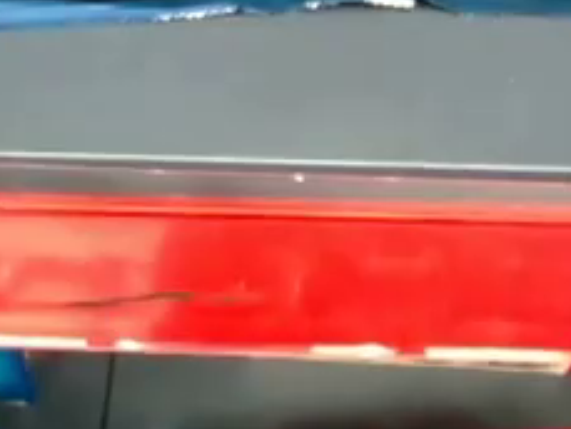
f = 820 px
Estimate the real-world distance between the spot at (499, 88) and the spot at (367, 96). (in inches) around 1.3 inches
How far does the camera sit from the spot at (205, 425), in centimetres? around 51.9 centimetres
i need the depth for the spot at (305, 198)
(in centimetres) around 18.6 centimetres
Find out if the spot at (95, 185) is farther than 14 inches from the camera no
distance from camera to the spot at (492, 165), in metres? around 0.185 metres
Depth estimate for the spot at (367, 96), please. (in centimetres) around 19.6 centimetres
